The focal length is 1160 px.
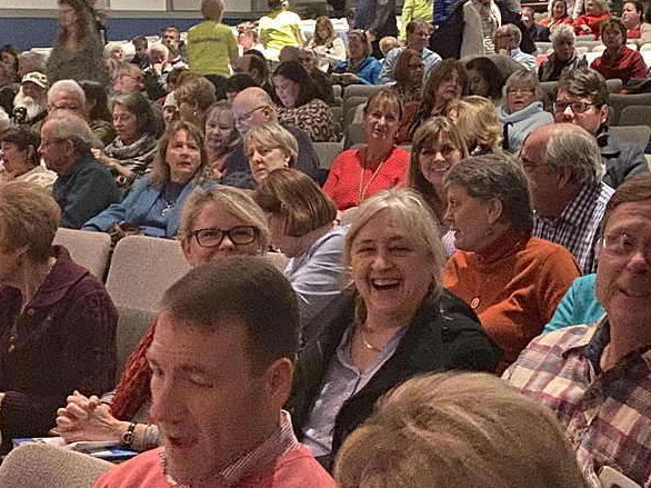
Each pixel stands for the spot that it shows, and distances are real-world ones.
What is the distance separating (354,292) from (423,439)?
164 centimetres

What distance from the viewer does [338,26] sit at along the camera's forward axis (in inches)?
561

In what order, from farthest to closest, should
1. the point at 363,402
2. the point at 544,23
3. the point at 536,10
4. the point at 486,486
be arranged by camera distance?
the point at 536,10, the point at 544,23, the point at 363,402, the point at 486,486

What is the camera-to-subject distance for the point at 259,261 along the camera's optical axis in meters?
1.71

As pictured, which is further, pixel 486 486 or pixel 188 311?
pixel 188 311

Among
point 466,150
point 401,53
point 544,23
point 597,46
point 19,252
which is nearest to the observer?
point 19,252

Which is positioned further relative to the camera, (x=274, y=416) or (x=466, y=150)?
(x=466, y=150)

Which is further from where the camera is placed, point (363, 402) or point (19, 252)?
point (19, 252)

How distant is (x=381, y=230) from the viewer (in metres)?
2.62

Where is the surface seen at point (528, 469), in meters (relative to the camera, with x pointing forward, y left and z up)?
(1.00, -0.18, -0.20)

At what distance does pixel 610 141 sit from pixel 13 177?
277 centimetres

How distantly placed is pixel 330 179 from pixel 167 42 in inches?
305

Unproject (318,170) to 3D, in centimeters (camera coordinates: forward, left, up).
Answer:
(543, 3, 34)

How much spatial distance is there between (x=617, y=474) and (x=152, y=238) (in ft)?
7.26

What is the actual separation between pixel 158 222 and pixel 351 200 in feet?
2.78

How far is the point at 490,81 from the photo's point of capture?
19.8ft

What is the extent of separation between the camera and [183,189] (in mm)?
4916

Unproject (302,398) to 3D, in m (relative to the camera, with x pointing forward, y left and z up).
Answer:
(2.53, 0.05, -0.34)

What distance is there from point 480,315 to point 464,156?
128 cm

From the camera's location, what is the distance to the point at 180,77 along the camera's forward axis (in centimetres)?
752

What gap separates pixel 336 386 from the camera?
2.53 meters

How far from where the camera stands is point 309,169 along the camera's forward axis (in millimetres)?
5228

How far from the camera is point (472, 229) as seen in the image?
3009 mm
